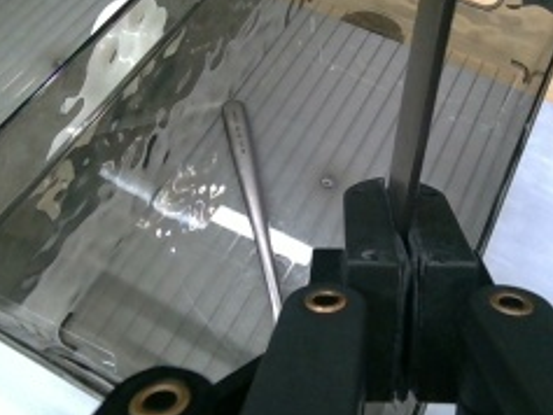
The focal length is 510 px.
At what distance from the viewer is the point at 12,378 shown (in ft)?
0.776

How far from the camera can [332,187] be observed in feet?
0.864

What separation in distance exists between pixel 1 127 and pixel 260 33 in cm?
14.5

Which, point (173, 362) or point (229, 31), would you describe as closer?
point (173, 362)

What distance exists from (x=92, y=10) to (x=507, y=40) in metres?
0.258

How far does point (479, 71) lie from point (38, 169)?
0.784 feet

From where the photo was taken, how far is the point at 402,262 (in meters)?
0.078

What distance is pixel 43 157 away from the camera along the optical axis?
227 mm

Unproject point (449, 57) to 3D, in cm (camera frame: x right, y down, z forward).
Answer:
(10.6, -9.2, 29.5)

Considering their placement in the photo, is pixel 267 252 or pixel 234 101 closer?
pixel 267 252

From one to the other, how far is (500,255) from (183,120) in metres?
0.171

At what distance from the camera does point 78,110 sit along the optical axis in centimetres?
23.0

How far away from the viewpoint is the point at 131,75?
0.696 feet

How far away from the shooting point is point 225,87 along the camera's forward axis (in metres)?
0.281

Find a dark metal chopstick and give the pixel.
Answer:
(435,31)

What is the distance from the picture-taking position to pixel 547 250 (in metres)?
0.236

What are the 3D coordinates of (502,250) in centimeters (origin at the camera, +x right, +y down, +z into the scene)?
(11.1, 2.1, 23.9)
